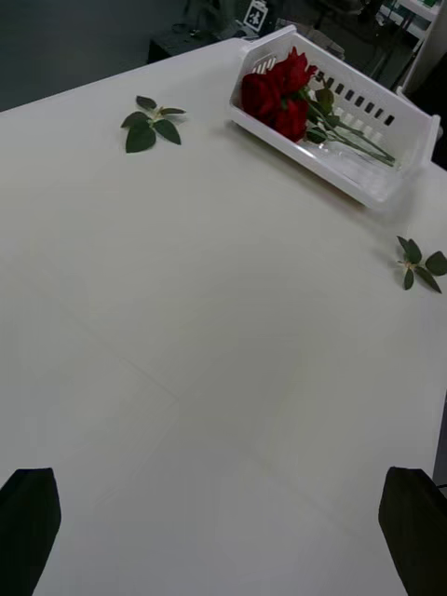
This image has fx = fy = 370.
> Tell me how far into the scene the red flowers at (279,93) sits, measured from the camera.
From the viewpoint of this photo, the red flowers at (279,93) is 0.644 m away.
> I need the actual distance from the red flowers at (279,93) to pixel (295,99), not the on-screen one.
The distance of the red flowers at (279,93) from pixel (295,99) is about 0.059 m.
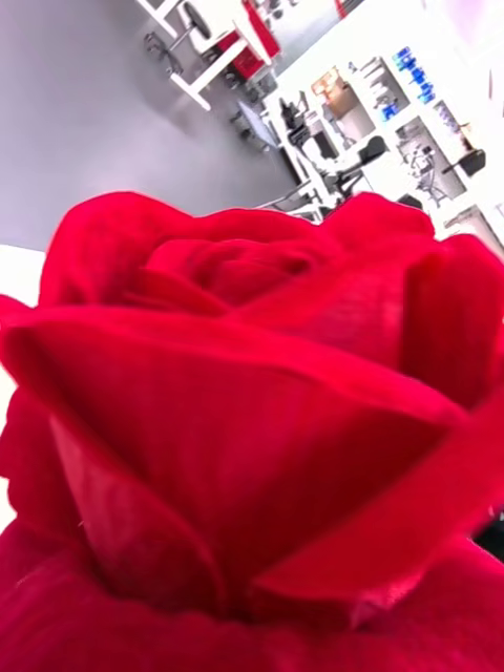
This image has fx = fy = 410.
> Tell me how far into the scene pixel (121,26) sits, measured from the camera.
From the viewpoint of this photo, pixel (121,26) is 3.375 m away.
> I need the actual distance from pixel (124,15) to pixel (54,128), not the on-screen one.
The distance of pixel (124,15) from pixel (54,128) is about 2.306 m.
